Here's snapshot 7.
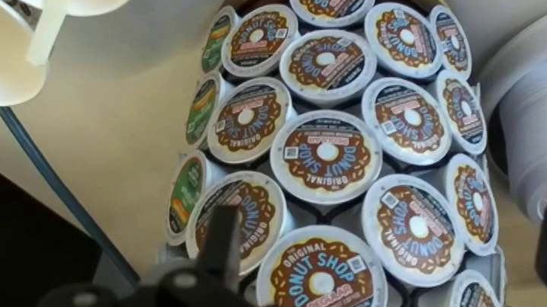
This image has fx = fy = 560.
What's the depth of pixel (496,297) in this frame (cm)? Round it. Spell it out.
twenty-six centimetres
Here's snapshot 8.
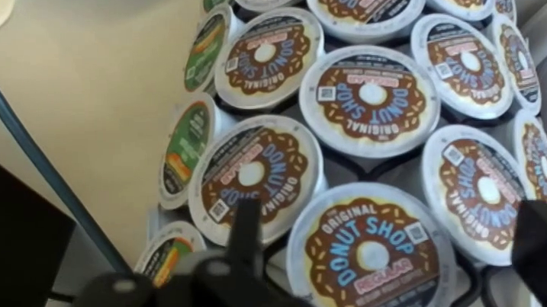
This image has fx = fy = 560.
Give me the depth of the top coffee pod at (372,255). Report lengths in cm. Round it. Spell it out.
seventeen centimetres
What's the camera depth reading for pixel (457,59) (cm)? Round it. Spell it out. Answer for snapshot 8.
twenty-two centimetres
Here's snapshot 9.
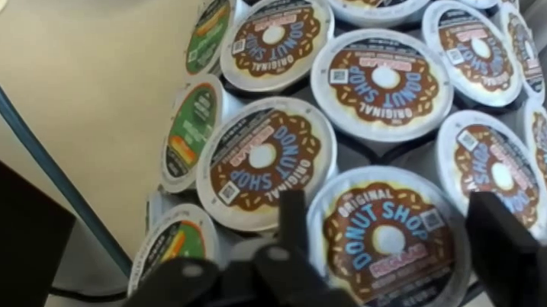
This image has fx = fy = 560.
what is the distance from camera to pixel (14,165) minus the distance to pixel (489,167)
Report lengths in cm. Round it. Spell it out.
thirty-eight centimetres
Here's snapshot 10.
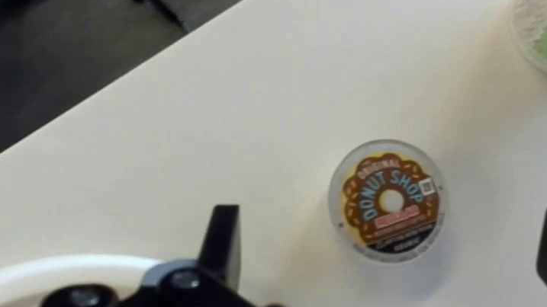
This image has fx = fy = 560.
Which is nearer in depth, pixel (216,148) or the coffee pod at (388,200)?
the coffee pod at (388,200)
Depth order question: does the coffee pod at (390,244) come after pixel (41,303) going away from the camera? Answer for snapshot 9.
no
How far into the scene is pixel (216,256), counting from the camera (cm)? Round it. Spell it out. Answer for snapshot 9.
eighteen centimetres
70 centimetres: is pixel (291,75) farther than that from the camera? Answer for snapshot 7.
no
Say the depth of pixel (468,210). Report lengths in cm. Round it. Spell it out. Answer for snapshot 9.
sixteen centimetres
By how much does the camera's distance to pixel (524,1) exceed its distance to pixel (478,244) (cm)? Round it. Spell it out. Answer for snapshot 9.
twenty-one centimetres
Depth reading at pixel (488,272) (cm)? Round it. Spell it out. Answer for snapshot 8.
eighteen centimetres
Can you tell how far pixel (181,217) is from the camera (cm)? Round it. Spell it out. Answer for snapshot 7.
twenty-nine centimetres
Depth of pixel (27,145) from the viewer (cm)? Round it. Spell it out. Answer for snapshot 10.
twenty-five centimetres
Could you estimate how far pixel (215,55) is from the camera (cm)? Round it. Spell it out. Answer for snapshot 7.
thirty-seven centimetres
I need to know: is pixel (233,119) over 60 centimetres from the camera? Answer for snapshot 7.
no
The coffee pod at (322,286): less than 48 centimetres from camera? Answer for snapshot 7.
yes
